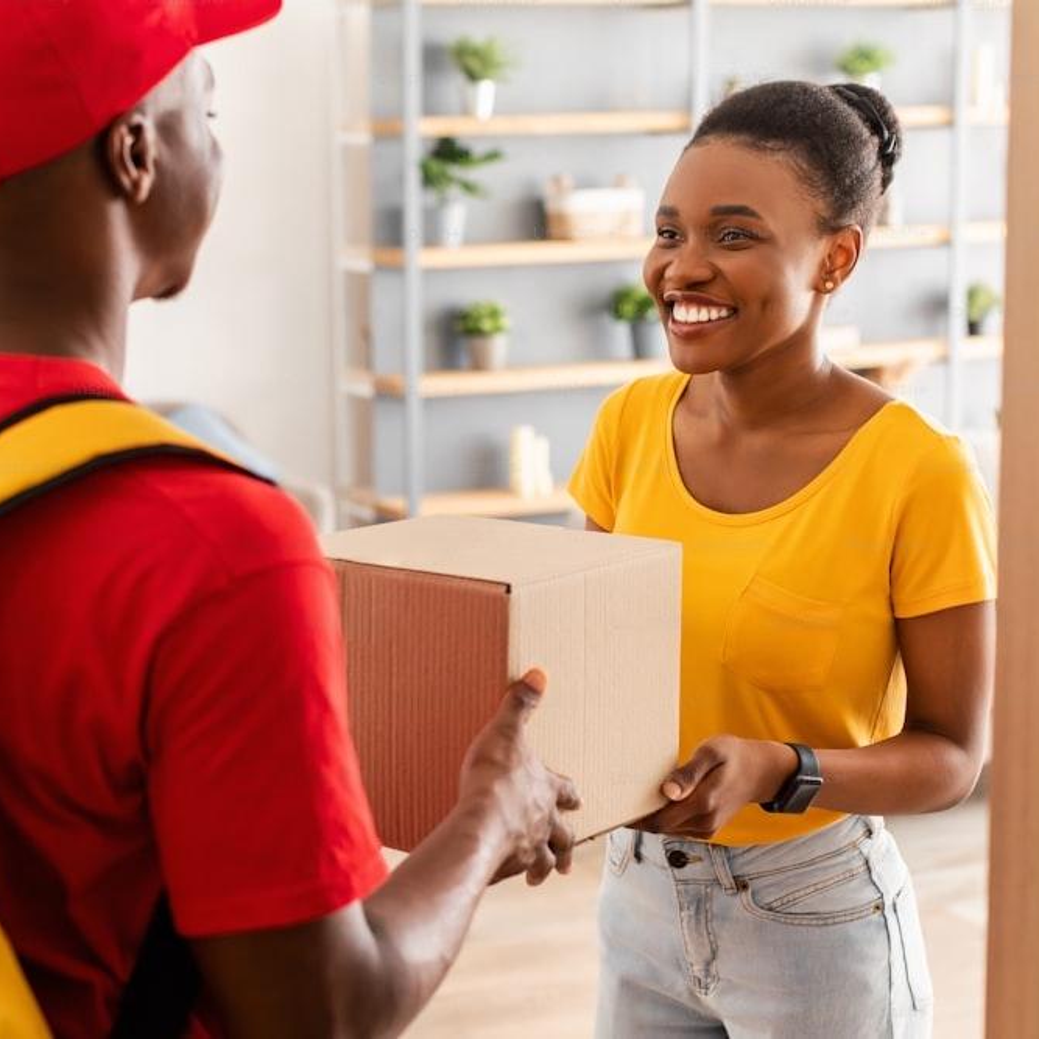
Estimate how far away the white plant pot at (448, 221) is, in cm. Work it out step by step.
Edge pixels: (450, 195), (450, 248)
True span ~ 14.8 cm
Span in pixels = 248 - 195 = 53 px
Focal length ~ 1790 px
Depth = focal length * true span / span in pixels = 1790 * 14.8 / 53 = 499.8 cm
